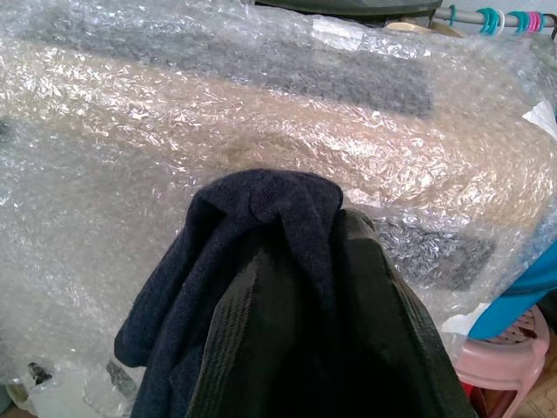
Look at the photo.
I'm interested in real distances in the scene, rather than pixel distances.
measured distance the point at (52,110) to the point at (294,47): 7 inches.
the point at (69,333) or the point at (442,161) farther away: The point at (69,333).
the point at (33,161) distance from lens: 10 inches.
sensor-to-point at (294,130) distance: 9 inches.
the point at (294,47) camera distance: 10 inches.
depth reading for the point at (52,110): 9 inches.
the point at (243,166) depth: 9 inches.
